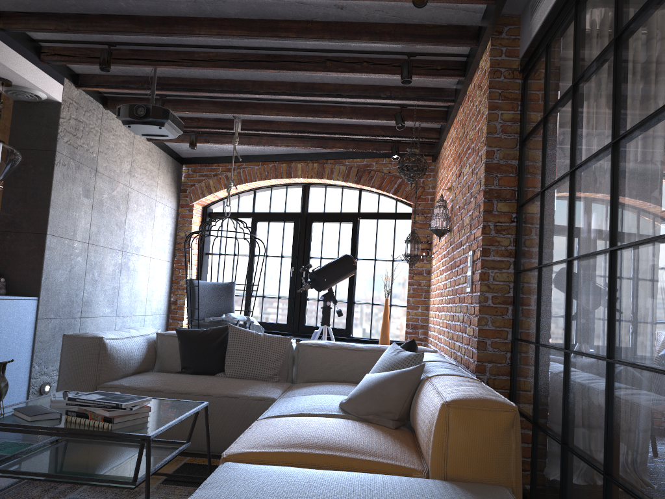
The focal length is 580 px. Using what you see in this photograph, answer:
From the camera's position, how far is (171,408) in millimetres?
2684

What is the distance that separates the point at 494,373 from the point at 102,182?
3.99 meters

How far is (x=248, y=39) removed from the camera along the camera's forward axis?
401 cm

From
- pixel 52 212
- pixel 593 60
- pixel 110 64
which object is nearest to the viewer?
pixel 593 60

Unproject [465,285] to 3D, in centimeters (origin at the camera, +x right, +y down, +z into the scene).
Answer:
(88, 22, 384)

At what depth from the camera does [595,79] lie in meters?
2.24

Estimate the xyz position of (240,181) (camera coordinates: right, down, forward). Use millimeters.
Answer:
(-1149, -895, 7202)

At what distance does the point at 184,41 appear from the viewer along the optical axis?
13.5ft

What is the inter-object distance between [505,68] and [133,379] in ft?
9.78

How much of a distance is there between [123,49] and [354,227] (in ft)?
11.2

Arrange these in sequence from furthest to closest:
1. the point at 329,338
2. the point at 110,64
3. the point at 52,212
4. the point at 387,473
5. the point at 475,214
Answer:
the point at 329,338, the point at 52,212, the point at 110,64, the point at 475,214, the point at 387,473

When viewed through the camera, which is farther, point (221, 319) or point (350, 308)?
point (350, 308)

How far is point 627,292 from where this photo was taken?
6.04 feet

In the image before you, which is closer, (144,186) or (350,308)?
(144,186)

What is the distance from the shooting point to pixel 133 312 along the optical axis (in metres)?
6.29

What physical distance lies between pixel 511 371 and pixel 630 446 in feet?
4.80

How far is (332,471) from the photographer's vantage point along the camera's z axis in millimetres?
1956

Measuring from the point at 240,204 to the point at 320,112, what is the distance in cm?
4093

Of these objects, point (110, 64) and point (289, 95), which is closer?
point (110, 64)

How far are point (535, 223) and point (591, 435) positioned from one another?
47.6 inches

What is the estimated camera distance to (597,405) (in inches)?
79.8

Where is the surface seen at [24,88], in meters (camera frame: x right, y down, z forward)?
(-2.32, -1.24, 4.34)

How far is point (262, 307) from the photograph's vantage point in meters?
7.26
